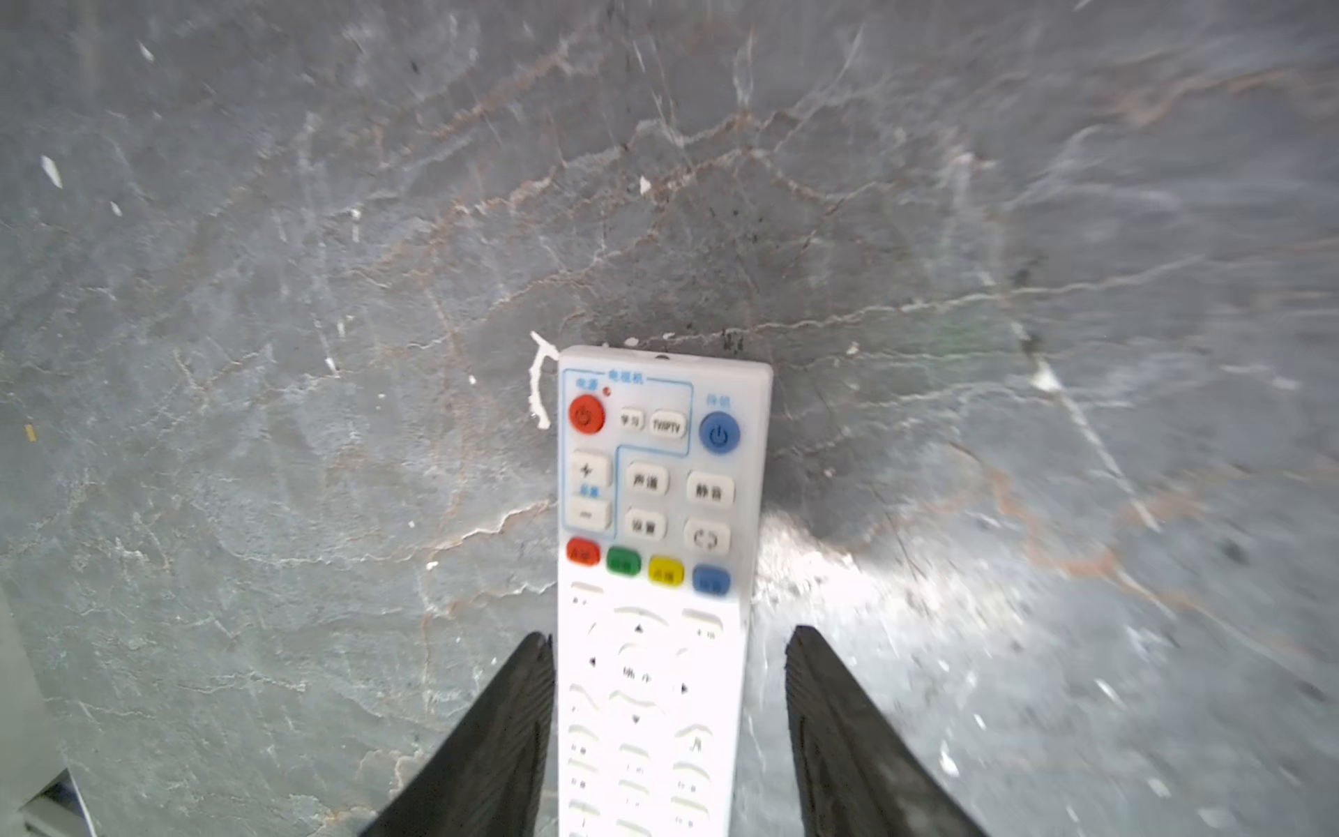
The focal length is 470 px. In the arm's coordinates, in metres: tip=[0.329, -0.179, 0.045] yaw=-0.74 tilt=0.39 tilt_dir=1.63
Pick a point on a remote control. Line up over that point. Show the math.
Remote control: at (662, 437)
Spot straight below the gripper: (684, 612)
Gap right in the image ≈ -0.005 m
Gap up in the image ≈ 0.041 m
Image right, in the arm's axes = (cos(yaw), sin(yaw)) = (cos(-0.74), sin(-0.74)) = (0.738, -0.674)
Image up, in the arm's axes = (-sin(yaw), cos(yaw)) = (0.674, 0.738)
Move = gap right · image right + gap up · image up = -0.005 · (0.738, -0.674) + 0.041 · (0.674, 0.738) = (0.024, 0.034) m
Goal = tip + move = (0.329, -0.179) + (0.024, 0.034) = (0.353, -0.145) m
Length of the move = √(0.024² + 0.034²) = 0.042 m
Lined up before the move (within 0.02 m)? 0.042 ≥ 0.02, so no
